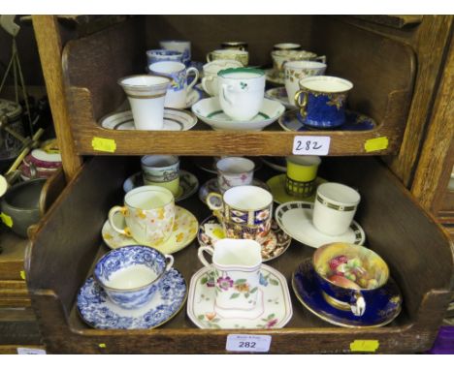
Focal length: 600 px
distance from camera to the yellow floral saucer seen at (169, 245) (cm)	74.4
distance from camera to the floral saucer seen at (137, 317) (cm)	64.2
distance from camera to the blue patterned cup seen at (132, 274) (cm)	69.4
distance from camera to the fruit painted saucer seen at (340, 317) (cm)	64.3
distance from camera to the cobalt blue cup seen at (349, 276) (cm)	67.9
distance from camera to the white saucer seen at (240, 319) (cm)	64.6
